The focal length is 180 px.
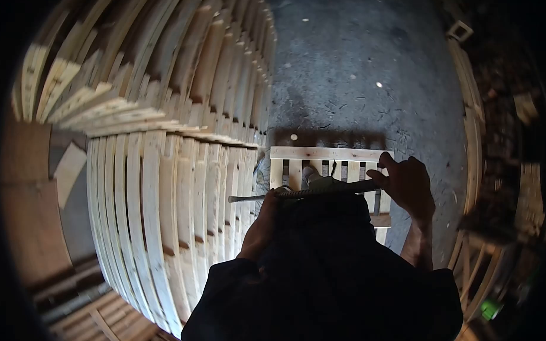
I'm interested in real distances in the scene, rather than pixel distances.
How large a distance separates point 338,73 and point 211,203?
1505 millimetres

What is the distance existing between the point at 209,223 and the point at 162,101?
771 mm

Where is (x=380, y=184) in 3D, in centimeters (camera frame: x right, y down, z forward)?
(20.1, 2.6, 29.8)

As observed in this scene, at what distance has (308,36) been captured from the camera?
59.42 inches

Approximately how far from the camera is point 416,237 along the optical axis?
245 millimetres

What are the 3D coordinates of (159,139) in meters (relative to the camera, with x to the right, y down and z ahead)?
(-0.441, -0.120, 0.599)

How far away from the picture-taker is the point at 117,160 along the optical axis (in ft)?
2.263

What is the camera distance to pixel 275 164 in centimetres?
143.0

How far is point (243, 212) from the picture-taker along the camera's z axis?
1.412m

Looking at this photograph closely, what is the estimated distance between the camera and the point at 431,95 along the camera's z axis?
1.224m

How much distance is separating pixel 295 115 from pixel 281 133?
0.658 ft

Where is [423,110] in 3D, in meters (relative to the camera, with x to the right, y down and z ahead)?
(1.457, -0.595, 1.241)

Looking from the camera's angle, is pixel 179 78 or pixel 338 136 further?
pixel 338 136

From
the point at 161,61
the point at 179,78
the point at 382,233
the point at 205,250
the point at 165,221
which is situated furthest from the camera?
the point at 382,233

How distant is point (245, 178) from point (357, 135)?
0.990 m

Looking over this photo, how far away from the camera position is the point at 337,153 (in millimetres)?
1314

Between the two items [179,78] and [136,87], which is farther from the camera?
[179,78]

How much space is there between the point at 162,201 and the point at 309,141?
1.165m

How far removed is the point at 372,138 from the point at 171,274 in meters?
1.690

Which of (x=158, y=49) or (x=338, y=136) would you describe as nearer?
(x=158, y=49)

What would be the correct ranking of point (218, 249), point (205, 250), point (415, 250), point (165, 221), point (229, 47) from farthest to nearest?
1. point (218, 249)
2. point (205, 250)
3. point (229, 47)
4. point (165, 221)
5. point (415, 250)

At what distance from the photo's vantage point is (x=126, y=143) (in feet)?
2.191

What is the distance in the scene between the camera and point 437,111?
1.212m
